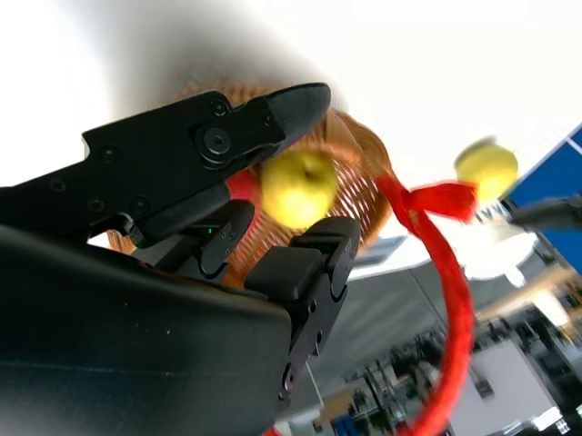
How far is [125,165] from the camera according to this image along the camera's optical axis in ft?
0.240

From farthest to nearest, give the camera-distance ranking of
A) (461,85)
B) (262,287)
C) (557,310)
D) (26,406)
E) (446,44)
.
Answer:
(557,310)
(461,85)
(446,44)
(262,287)
(26,406)

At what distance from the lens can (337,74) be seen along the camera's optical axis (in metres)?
0.265

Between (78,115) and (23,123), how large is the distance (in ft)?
0.099

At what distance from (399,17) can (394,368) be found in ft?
12.193

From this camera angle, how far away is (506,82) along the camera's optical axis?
348 mm

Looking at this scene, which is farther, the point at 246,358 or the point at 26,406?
the point at 246,358

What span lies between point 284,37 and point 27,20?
0.446ft

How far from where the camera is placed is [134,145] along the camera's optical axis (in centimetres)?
7.5

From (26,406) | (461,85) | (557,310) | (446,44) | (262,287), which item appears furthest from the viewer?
(557,310)

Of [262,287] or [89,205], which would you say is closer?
[89,205]

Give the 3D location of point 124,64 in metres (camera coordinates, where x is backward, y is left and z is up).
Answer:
(-0.203, 0.097, 0.090)

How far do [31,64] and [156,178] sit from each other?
17.1 cm

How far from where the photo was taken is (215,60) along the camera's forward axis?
0.728 feet

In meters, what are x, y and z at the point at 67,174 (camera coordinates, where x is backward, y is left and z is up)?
(-0.067, 0.043, 0.009)

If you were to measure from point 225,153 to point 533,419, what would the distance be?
1735 millimetres

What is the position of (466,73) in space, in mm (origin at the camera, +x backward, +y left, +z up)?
(-317, -155, 132)

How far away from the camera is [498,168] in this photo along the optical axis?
38.2 centimetres

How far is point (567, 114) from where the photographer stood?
448 mm

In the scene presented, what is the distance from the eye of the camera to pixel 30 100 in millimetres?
200

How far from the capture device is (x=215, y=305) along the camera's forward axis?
0.071 metres

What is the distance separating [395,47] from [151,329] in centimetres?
27.2

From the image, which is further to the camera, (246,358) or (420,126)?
(420,126)
